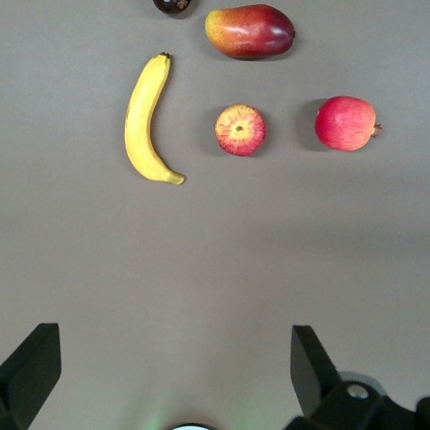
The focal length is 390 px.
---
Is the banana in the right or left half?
left
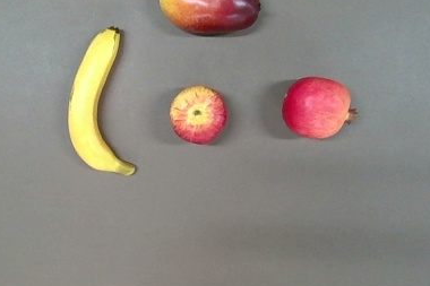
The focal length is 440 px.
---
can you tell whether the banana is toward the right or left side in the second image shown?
left
